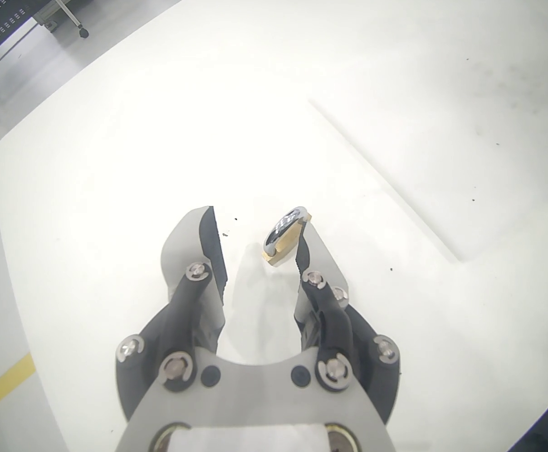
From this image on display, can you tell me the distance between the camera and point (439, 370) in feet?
0.497

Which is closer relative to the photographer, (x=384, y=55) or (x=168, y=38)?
(x=384, y=55)

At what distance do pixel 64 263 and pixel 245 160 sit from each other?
21.8cm

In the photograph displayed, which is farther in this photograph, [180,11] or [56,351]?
[180,11]

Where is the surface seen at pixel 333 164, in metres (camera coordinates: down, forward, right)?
(-0.056, 0.202, 0.054)

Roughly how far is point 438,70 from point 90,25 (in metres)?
2.726

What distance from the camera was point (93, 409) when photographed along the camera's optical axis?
0.164 meters

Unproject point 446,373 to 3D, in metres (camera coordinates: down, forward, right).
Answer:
(0.105, 0.150, 0.123)

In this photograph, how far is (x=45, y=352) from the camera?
17.9 centimetres

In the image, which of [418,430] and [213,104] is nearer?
[418,430]

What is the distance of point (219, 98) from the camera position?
239 millimetres

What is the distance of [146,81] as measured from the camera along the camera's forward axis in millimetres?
261

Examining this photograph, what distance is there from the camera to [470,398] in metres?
0.144

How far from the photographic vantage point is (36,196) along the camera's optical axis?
0.754 feet

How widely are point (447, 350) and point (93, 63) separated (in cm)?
52.4

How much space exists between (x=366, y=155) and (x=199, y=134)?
17.0 centimetres

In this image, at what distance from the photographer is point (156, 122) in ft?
0.789

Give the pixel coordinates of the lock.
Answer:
[282,240]
